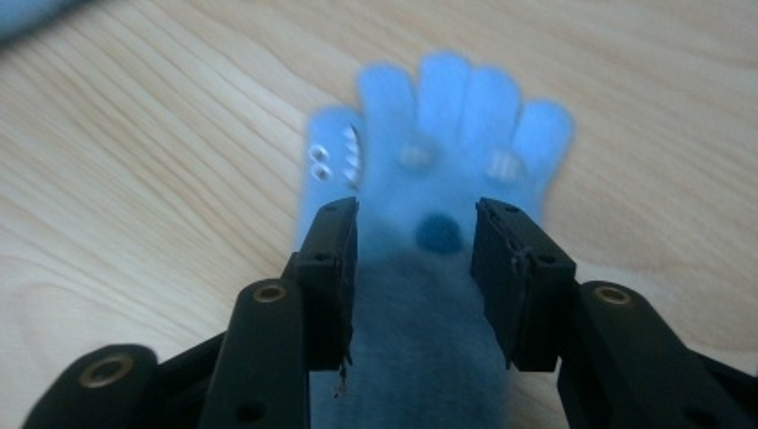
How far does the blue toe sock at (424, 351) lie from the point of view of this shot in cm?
The depth is 10 centimeters.
